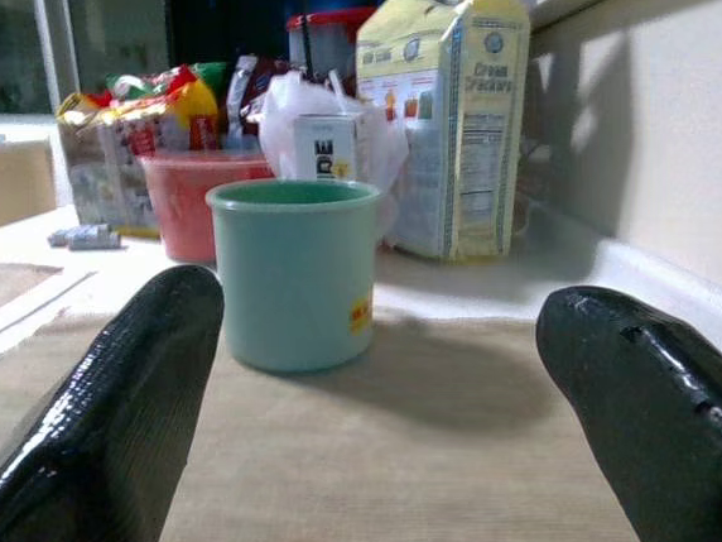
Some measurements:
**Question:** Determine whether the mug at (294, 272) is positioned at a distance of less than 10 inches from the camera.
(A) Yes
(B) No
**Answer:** (A)

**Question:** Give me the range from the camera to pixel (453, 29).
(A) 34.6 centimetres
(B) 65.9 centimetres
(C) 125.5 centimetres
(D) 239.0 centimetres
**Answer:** (A)

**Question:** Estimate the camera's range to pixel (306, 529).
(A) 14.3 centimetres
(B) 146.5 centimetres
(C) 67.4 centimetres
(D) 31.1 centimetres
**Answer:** (A)

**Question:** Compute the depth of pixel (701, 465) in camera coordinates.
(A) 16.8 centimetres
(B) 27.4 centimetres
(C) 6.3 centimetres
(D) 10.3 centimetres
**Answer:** (C)

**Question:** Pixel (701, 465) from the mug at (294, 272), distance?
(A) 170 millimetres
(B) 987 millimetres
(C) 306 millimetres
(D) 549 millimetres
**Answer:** (A)

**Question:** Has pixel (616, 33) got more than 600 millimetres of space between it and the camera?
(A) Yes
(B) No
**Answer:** (B)

